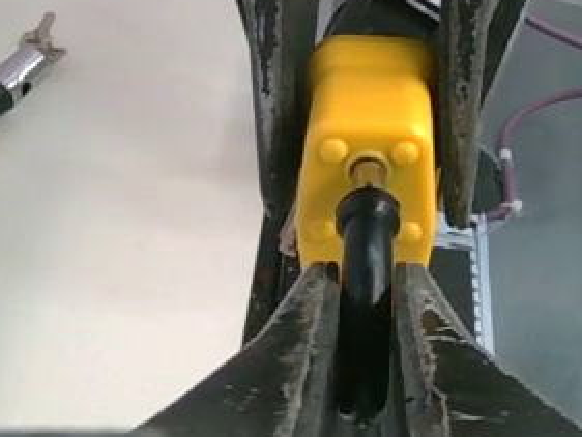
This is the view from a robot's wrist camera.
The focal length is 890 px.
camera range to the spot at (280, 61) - 7 inches
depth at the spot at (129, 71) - 25 inches
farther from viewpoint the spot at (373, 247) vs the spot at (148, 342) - the spot at (148, 342)
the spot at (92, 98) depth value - 24 inches
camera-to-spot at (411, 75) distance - 7 inches
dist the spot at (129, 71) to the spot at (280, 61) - 19 inches
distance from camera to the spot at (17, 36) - 25 inches
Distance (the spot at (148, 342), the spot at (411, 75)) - 14 inches
